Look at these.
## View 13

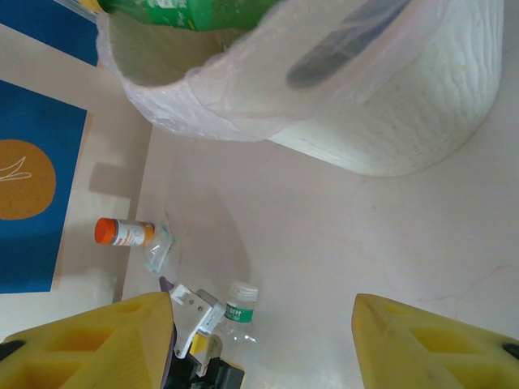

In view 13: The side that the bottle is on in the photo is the left.
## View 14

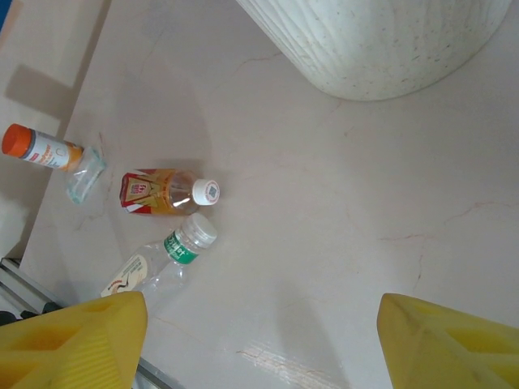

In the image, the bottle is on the left.
